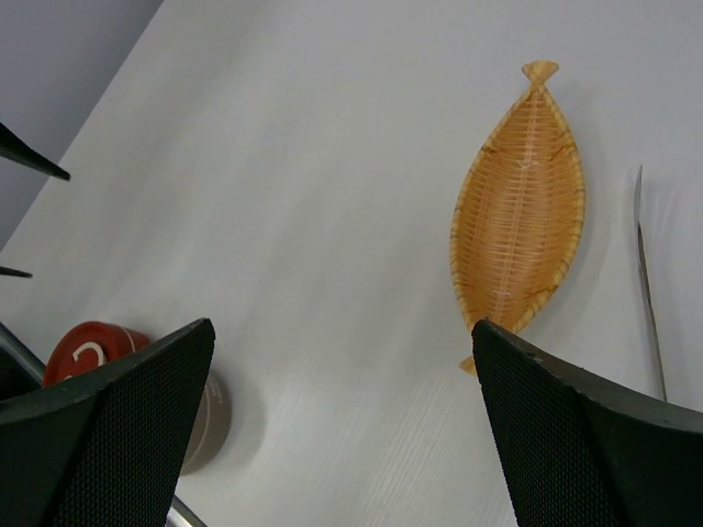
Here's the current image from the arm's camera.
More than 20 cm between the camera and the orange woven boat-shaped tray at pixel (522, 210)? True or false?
true
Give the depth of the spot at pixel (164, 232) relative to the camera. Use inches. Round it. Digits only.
23
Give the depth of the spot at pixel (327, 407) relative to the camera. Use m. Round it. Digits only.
0.41
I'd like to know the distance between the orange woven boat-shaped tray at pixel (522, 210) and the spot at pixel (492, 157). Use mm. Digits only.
57
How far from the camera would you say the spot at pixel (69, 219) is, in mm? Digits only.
687
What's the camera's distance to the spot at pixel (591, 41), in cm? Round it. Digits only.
44
